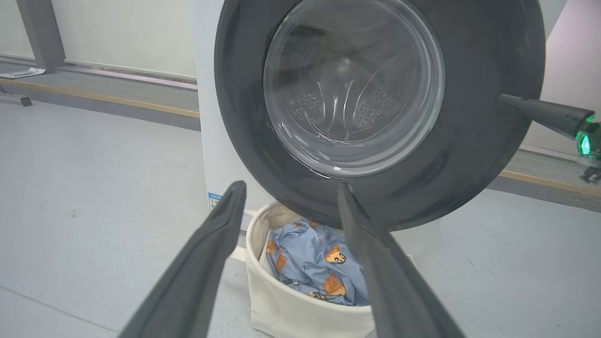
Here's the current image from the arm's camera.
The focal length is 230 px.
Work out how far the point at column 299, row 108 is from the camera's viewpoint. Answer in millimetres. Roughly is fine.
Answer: Looks like 507 mm.
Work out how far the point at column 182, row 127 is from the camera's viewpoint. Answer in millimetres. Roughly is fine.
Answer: Looks like 1303 mm.
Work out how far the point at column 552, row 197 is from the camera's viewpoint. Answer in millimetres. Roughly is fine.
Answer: Looks like 1123 mm.
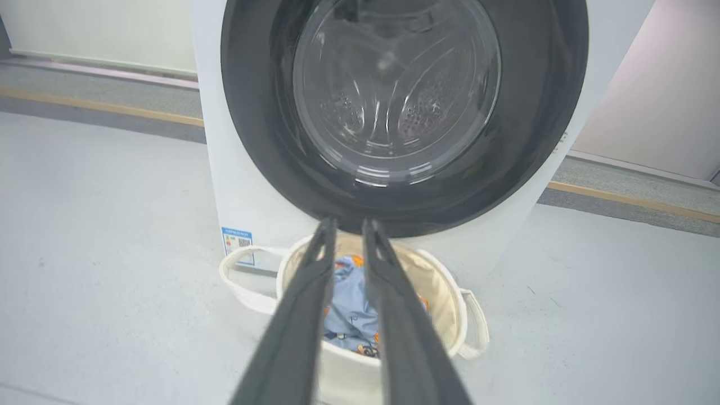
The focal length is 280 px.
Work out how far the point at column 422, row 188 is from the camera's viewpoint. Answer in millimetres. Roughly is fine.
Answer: Looks like 488 mm.
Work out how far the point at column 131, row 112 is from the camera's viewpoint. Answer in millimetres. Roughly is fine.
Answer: Looks like 1129 mm.
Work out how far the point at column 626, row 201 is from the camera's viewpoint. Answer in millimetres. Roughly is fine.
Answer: Looks like 1196 mm.
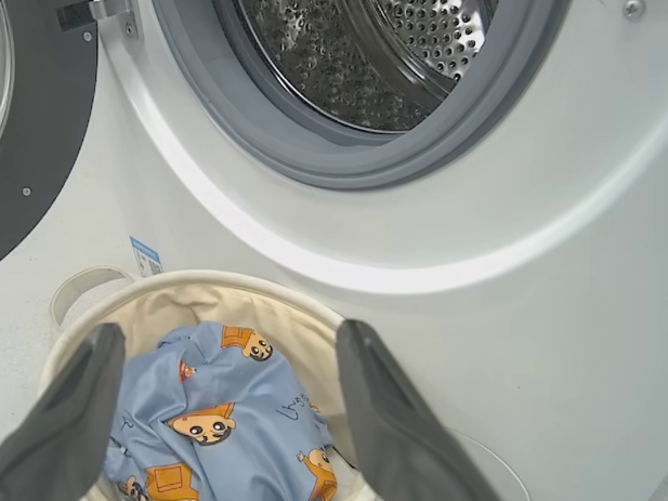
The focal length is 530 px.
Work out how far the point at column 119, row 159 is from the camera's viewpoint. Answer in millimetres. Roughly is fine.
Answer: Looks like 607 mm.
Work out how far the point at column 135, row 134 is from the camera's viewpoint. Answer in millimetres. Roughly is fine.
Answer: Looks like 552 mm.
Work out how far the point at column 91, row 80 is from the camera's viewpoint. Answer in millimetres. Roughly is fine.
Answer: Looks like 473 mm.
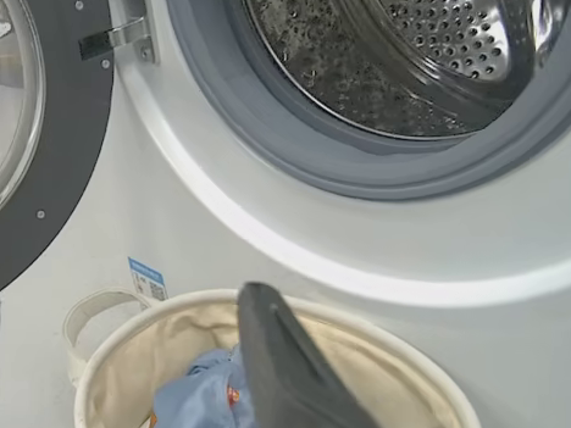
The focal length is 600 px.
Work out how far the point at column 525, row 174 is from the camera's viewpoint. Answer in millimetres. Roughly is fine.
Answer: Looks like 428 mm.
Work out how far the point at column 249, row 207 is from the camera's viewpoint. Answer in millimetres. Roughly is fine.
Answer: Looks like 601 mm.
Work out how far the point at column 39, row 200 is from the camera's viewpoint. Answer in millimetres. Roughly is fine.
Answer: Looks like 531 mm.
